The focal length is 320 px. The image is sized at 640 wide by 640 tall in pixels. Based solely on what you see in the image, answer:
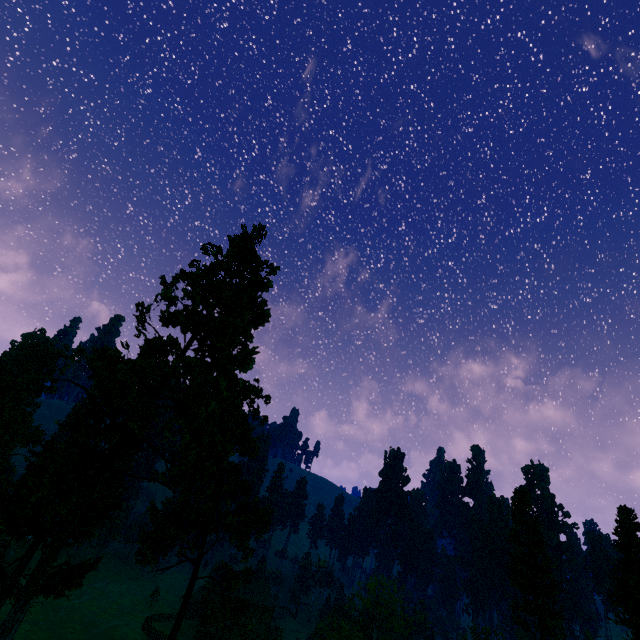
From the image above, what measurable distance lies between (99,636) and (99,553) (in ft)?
118

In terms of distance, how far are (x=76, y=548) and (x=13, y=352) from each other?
180 feet

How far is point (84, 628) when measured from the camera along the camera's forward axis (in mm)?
49906

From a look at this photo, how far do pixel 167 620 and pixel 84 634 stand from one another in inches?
742

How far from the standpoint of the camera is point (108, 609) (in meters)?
59.6

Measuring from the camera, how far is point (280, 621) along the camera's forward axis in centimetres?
7962

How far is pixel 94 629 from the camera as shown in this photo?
50062mm

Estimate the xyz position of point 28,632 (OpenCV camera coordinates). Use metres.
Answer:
(-40.42, 43.33, 44.38)

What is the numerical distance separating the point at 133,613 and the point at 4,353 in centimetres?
5966

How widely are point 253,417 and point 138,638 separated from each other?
154ft

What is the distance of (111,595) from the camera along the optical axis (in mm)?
65750

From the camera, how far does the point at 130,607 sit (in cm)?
6306

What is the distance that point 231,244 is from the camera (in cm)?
3256

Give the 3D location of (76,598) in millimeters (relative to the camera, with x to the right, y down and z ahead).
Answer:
(-45894, 52491, 60312)

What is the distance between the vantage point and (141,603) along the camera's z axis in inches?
2611

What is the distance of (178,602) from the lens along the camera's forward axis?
72250 mm

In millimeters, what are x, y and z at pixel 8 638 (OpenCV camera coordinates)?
(-16533, 16905, 16984)
